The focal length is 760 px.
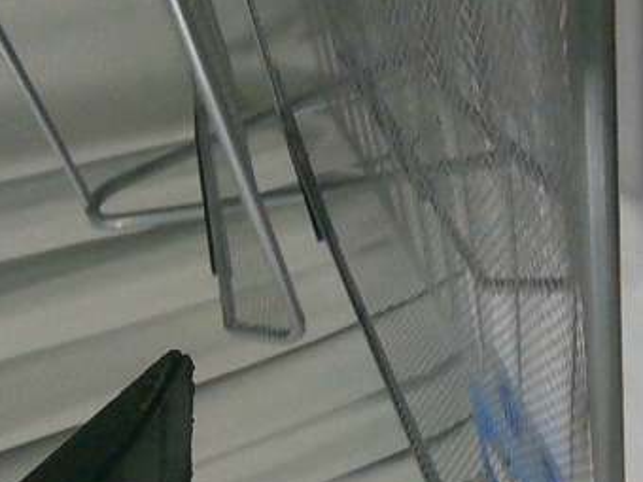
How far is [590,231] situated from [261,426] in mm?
659

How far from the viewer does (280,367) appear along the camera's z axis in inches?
29.72

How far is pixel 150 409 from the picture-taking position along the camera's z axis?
3.57 inches

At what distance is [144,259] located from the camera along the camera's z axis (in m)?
0.638

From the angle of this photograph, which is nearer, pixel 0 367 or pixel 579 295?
pixel 579 295

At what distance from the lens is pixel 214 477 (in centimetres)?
82.2

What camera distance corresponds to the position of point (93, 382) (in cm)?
69.2

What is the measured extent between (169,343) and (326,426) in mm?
229

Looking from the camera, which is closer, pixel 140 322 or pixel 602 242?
pixel 602 242

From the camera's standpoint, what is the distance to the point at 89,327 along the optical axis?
0.647 m

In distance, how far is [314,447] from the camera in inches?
33.56

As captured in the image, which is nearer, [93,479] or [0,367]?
[93,479]

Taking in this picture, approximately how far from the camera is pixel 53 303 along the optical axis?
2.054 feet

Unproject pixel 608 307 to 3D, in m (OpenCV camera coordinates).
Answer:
(0.061, 0.014, 0.156)

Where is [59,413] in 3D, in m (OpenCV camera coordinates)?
(-0.224, 0.148, 0.692)

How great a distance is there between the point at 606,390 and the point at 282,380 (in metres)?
0.606

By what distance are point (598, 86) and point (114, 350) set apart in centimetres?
61.9
